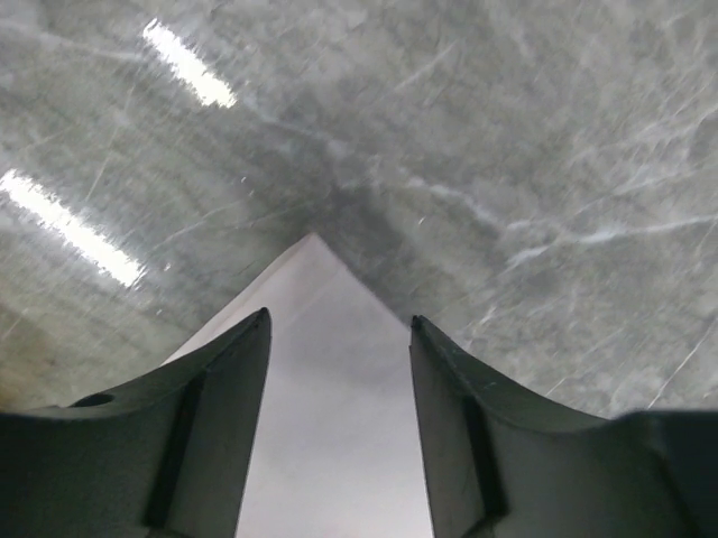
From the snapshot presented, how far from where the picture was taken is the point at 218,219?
0.554 ft

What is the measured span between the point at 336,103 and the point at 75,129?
0.092 metres

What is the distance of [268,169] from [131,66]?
5.6 centimetres

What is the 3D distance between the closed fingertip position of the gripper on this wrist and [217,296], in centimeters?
5.9

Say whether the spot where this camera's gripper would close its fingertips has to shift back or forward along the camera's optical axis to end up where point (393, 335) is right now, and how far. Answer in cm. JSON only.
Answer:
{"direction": "forward", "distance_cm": 5.2}

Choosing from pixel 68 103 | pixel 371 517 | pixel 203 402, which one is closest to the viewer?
pixel 203 402

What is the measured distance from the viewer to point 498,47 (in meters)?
0.174

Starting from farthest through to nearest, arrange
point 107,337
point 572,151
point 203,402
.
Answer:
point 572,151 > point 107,337 > point 203,402

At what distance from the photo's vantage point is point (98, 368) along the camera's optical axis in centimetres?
17.5

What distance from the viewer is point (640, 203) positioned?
0.211 m

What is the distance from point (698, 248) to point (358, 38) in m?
0.204

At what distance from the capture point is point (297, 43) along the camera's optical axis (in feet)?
0.516

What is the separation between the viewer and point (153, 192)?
0.528 ft

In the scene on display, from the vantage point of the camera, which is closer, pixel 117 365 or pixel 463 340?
pixel 117 365

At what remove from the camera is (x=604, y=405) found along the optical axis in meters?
0.246

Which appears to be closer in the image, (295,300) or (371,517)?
(295,300)

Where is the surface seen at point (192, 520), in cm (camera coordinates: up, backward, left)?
(-4.8, -8.3, 3.2)

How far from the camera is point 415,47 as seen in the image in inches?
6.57

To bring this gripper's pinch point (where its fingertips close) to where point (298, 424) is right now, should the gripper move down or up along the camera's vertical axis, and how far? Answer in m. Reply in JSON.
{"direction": "down", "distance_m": 0.053}

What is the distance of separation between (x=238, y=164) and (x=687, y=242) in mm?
225

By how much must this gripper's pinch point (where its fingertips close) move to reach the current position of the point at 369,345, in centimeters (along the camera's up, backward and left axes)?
(-1.6, -5.1, -1.1)

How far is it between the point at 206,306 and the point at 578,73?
7.23 inches

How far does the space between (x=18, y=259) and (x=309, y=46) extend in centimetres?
13.1

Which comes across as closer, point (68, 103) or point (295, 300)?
point (68, 103)

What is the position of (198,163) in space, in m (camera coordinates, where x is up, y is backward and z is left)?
(0.040, -0.162, 0.059)

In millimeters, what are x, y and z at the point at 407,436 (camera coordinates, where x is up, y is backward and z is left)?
(-83, -220, -25)

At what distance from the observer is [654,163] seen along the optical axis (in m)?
0.206
